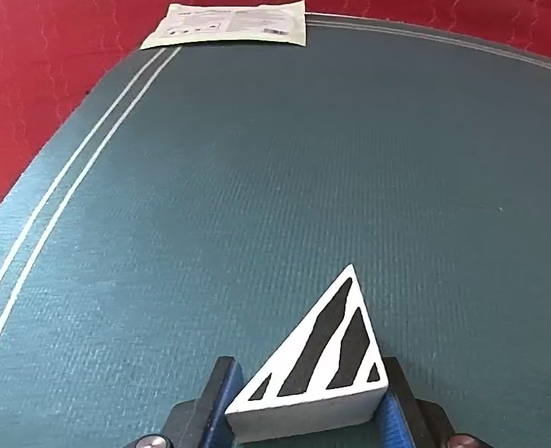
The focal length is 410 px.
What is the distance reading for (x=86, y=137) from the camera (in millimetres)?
234

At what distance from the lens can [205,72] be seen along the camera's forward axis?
292 millimetres

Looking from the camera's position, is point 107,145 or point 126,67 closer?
point 107,145

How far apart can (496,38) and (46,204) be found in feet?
1.549

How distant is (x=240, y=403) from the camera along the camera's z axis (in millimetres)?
95

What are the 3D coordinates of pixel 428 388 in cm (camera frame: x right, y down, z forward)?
(5.1, 5.5, 12.4)

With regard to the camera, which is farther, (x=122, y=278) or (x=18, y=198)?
(x=18, y=198)

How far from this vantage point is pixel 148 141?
0.746 ft

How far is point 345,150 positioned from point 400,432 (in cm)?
16.3

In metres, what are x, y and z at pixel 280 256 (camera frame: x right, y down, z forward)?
(0.002, 0.013, 0.166)

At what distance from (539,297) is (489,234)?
0.039 m

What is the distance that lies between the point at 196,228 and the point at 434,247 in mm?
104

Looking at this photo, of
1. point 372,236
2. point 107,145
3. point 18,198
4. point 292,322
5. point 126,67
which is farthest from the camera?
point 126,67

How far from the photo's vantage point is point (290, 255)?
0.545 ft

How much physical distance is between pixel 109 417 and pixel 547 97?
38.6 centimetres

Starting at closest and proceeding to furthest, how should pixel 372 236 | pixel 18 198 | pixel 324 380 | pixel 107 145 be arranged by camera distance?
pixel 324 380 → pixel 372 236 → pixel 18 198 → pixel 107 145

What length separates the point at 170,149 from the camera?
0.220 m

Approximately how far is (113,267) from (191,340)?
0.051 m

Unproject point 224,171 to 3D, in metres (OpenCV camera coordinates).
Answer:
(-0.026, -0.027, 0.206)

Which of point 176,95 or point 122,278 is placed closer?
point 122,278

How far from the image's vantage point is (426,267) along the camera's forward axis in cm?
16.1

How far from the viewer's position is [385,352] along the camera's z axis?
0.439ft

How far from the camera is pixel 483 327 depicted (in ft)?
0.458
